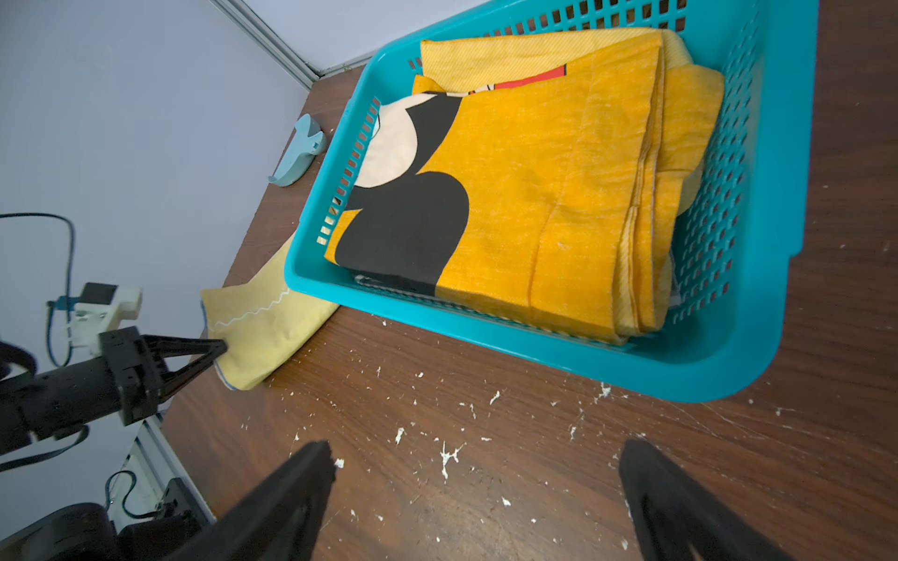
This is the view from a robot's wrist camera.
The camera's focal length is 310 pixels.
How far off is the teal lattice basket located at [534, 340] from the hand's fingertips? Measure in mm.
84 millimetres.
